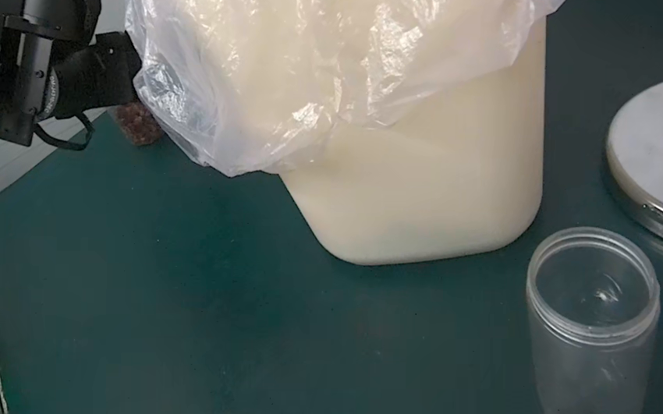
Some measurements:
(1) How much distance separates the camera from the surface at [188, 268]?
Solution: The camera is 49.0 cm from the surface at [188, 268].
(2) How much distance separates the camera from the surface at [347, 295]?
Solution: The camera is 43.1 cm from the surface at [347, 295].
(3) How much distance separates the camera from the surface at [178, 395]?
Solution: The camera is 41.5 cm from the surface at [178, 395].
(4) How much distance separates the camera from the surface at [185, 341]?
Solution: The camera is 44.3 cm from the surface at [185, 341].
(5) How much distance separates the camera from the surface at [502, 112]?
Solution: The camera is 30.9 cm from the surface at [502, 112].
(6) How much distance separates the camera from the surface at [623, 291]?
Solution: The camera is 27.5 cm from the surface at [623, 291].
